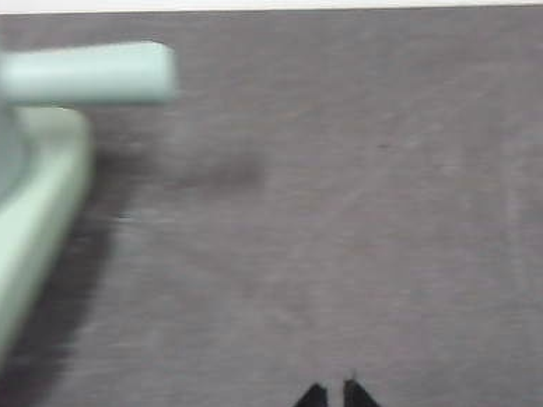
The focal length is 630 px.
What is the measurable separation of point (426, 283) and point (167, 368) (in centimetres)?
14.9

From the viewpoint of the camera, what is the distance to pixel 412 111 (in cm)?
51.8

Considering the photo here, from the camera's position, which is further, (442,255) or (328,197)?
(328,197)

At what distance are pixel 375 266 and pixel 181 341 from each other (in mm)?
119

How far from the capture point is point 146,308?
0.347m

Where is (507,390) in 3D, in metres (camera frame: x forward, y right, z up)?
(0.287, 0.112, -0.089)

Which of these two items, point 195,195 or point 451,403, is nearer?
point 451,403

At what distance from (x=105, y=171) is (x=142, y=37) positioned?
0.248m

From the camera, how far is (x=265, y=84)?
567 millimetres

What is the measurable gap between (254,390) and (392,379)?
0.067 meters

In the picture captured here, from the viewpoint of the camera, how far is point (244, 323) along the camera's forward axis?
33.4cm

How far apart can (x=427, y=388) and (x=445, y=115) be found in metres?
0.281

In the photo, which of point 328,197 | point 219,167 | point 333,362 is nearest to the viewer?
point 333,362

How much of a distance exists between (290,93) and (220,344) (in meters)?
0.287

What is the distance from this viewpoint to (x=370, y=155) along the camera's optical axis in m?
0.465

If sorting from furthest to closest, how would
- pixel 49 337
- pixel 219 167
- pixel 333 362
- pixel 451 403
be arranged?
pixel 219 167, pixel 49 337, pixel 333 362, pixel 451 403

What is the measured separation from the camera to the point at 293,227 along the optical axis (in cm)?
39.9

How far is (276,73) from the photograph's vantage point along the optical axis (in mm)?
585

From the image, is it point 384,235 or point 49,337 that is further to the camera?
point 384,235

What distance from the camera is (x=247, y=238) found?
15.45 inches

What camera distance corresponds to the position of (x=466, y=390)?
0.288 meters

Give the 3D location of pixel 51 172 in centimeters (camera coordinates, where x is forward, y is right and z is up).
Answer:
(36.1, -11.9, 1.6)

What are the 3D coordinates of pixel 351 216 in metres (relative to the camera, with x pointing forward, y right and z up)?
(0.406, 0.052, -0.008)
